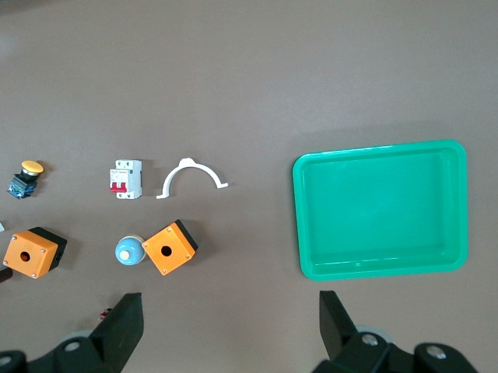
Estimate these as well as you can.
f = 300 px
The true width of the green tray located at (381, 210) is thirty-three centimetres.
